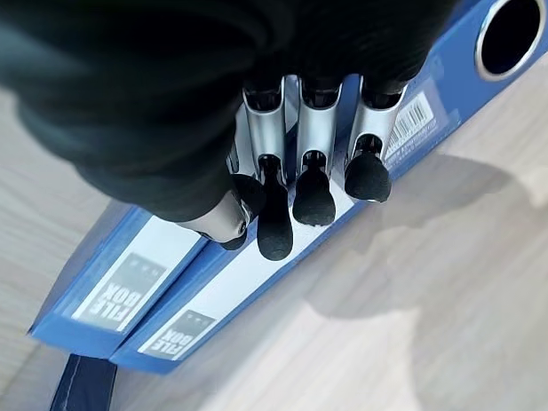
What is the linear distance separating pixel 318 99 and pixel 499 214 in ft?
0.354

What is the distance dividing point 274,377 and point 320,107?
149mm

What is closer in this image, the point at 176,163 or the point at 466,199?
the point at 176,163

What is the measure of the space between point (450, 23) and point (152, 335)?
0.244 meters

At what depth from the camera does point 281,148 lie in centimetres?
12.4

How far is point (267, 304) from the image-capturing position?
190 millimetres

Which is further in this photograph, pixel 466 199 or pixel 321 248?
pixel 321 248

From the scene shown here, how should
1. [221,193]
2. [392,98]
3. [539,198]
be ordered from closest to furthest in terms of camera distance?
[221,193] → [392,98] → [539,198]

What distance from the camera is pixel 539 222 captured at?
128mm

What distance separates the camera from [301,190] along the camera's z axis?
0.386 ft

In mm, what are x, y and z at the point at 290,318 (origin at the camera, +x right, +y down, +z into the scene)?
(11, 72, 174)

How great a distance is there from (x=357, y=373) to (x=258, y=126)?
125mm

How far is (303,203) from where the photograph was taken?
11.2cm

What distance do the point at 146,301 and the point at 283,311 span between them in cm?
8.9

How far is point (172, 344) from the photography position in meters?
0.196

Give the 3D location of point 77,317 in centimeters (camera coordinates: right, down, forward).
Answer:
(-12.0, 6.9, 16.2)

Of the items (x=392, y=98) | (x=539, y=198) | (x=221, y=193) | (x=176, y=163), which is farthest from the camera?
(x=539, y=198)

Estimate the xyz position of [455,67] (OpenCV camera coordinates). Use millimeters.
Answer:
(90, -69, 146)

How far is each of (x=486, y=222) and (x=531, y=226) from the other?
0.017m

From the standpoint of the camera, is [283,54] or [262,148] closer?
[283,54]

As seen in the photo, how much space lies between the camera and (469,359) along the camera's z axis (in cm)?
11.3

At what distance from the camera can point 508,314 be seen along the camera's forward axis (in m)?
0.114

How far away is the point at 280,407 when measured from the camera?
147mm
